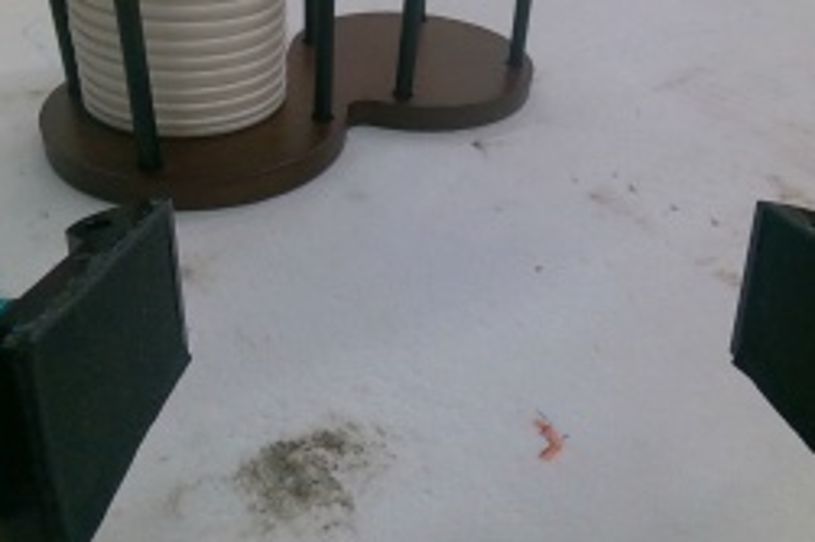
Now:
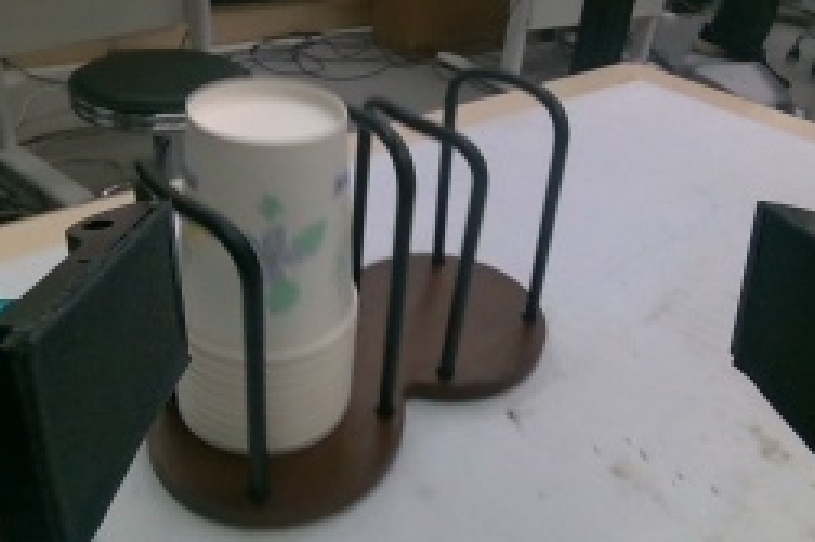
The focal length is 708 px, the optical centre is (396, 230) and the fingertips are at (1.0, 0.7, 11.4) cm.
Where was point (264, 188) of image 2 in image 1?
out of view
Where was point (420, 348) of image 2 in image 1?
[370, 71]
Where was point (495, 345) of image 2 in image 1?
[467, 78]
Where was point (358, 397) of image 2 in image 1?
[290, 104]
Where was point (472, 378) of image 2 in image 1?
[435, 101]
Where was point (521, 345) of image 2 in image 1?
[498, 83]
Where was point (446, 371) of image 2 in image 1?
[403, 93]
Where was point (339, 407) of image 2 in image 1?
[262, 104]
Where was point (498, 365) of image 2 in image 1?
[470, 93]
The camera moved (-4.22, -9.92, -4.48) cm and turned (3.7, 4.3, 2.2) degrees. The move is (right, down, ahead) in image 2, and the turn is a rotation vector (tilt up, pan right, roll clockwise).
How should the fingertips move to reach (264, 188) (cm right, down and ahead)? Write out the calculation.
In image 1: out of view, so can't triangulate
Estimated depth ≈ 22.1 cm
Right of the camera = (x − centre x) × depth ÷ focal length = (264 − 396) × 22.1 ÷ 708 = -4.1 cm
Down from the camera = (y − centre y) × depth ÷ focal length = (188 − 230) × 22.1 ÷ 708 = -1.3 cm
From the fingertips = (right, down, depth) − fingertips = (-4.1, -1.3, 22.1) − (1.0, 0.7, 11.4) = (-5.1, -2.0, 10.7) cm
Between the fingers? no
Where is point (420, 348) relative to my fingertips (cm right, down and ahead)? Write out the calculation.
In image 1: (370, 71)
Lens distortion: small
Corrected for the turn = (370, 71) rotated by (-3.7, -4.3, -2.2) degrees = (312, 120)
Disparity in y = 120 − 348 = -228 px
Pixels from centre = 120 − 230 = -110 px
Depth = (focal length × move down − pixels from centre × move ahead) ÷ disparity = (708 × (-9.92) − (-110) × (-4.48)) ÷ (-228) = (-7023.36 − 492.8) ÷ (-228) = -7516.16 ÷ (-228) = 33.0 cm
Right of the camera = (x − centre x) × depth ÷ focal length = (420 − 396) × 33.0 ÷ 708 = 1.1 cm
Down from the camera = (y − centre y) × depth ÷ focal length = (348 − 230) × 33.0 ÷ 708 = 5.5 cm
From the fingertips = (right, down, depth) − fingertips = (1.1, 5.5, 33.0) − (1.0, 0.7, 11.4) = (0.1, 4.8, 21.6) cm
Between the fingers? no
